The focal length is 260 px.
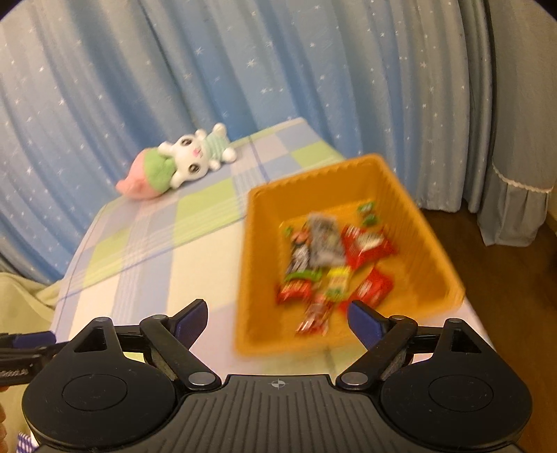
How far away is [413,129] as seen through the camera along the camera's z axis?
972mm

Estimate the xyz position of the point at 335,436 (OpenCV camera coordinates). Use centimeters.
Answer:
(1.1, 3.7, 3.9)

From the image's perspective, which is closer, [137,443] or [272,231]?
[137,443]

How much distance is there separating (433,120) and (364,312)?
1.209 metres

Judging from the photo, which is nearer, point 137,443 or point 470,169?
point 137,443

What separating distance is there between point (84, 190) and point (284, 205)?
0.895m

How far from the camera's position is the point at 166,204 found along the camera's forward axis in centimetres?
62.6

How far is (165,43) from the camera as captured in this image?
0.559 m

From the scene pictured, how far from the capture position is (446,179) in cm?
110.1

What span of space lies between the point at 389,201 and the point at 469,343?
0.287 meters

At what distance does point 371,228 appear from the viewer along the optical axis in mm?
350

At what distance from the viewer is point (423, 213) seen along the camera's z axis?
127.9cm

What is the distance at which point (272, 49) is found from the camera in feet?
2.038

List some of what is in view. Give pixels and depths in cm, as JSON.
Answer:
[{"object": "snacks", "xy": [330, 257], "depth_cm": 31.9}, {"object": "basket", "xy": [415, 238], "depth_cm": 25.8}]

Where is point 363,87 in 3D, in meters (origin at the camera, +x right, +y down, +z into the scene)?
(0.303, -0.537, 0.763)

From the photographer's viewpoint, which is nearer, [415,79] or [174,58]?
[174,58]

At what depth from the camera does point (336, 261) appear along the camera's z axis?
1.039 feet

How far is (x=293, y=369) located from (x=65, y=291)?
0.651 metres
